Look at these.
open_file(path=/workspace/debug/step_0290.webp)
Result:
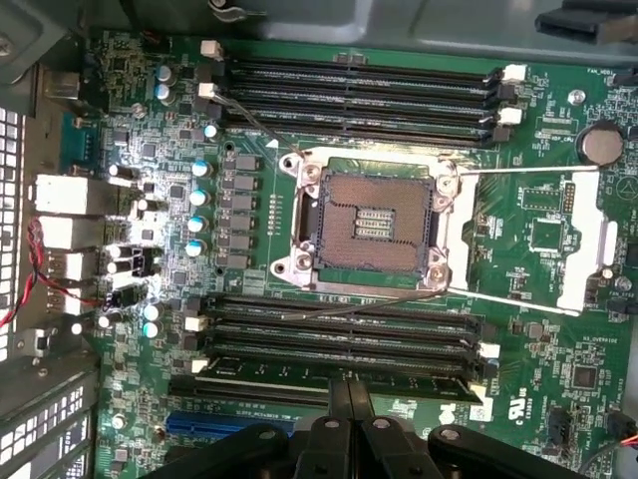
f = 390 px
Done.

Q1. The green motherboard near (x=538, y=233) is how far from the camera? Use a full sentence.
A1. From where the picture was taken, the green motherboard near (x=538, y=233) is about 0.207 meters away.

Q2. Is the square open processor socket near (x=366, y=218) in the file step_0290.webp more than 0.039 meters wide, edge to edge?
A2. Yes

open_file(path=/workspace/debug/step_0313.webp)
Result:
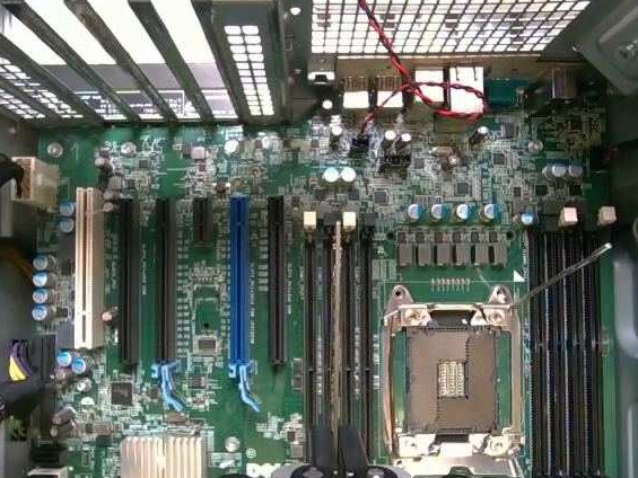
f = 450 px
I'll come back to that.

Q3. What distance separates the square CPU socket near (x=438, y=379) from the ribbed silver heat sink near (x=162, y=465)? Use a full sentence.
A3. As the crow flies, the square CPU socket near (x=438, y=379) to the ribbed silver heat sink near (x=162, y=465) is 0.158 meters.

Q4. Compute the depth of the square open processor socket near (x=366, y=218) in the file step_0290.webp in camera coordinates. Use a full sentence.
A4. Seen from the camera, the square open processor socket near (x=366, y=218) in the file step_0290.webp lies at a depth of 0.209 meters.

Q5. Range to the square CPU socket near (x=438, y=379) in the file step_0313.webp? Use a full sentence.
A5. The square CPU socket near (x=438, y=379) in the file step_0313.webp is at a depth of 0.245 meters.

